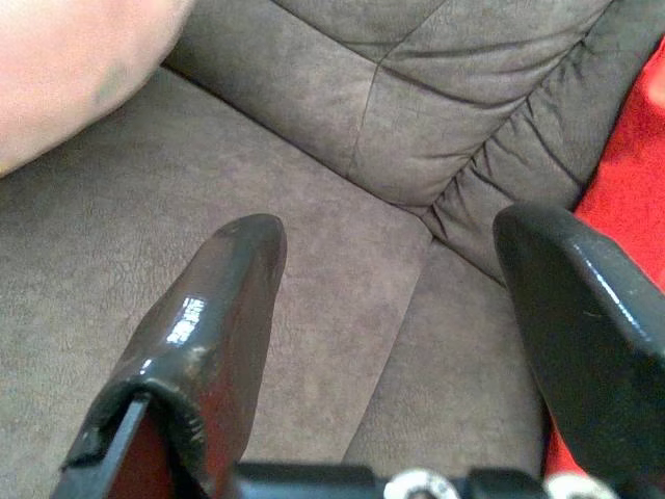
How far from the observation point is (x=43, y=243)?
318 mm

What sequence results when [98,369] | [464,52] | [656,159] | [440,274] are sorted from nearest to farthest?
[98,369] → [656,159] → [464,52] → [440,274]

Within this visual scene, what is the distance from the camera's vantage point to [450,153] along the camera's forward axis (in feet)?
1.512

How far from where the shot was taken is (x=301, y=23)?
16.33 inches

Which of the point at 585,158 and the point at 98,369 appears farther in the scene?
the point at 585,158

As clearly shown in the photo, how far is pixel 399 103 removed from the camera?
438mm

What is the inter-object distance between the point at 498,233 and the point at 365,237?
14.09 inches

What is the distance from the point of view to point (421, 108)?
0.438m

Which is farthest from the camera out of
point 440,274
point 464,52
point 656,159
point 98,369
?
point 440,274

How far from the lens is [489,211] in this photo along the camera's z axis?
0.474m

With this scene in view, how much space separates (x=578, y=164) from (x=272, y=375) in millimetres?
356

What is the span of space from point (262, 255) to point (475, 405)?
14.89 inches

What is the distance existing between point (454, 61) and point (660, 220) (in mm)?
229

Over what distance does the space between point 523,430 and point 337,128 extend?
13.89 inches

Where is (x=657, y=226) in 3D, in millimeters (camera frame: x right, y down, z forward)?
(271, -10, 348)

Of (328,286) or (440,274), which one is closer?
(328,286)

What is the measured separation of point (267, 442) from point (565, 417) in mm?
285

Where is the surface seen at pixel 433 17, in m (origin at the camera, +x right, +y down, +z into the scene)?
(0.094, -0.206, 0.390)

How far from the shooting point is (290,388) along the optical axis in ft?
1.107

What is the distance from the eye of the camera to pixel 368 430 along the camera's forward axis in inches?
13.97

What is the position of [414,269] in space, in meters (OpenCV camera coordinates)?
(0.091, 0.035, 0.473)

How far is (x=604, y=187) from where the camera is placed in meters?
0.391
